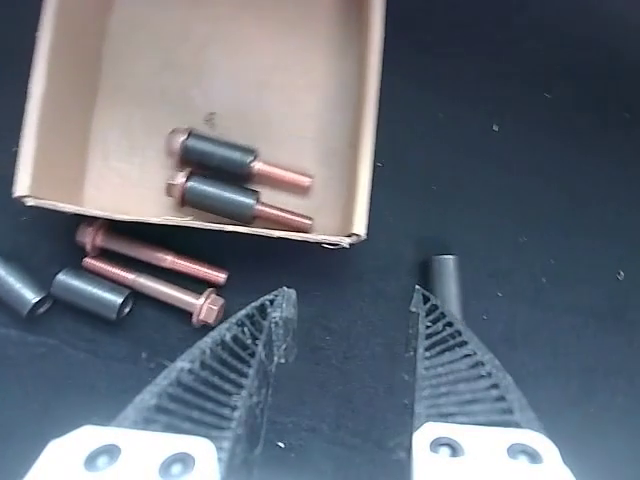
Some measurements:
Prompt: How far away does the short black tube sleeve located at (445, 281) sit from the point where this was shot? Give it in meters.
Response: 0.231

Prompt: depth of the open brown cardboard box located at (201, 60)
Give it in meters.
Response: 0.257

Prompt: How far away does the black cloth table located at (560, 120) sit from the point where this was shot? Give it in meters.
Response: 0.257

Prompt: Depth estimate for point (450, 253), please. Give it in meters.
Response: 0.249

Prompt: Tell me the distance between the camera and point (302, 127). Give it in meters.
Response: 0.253

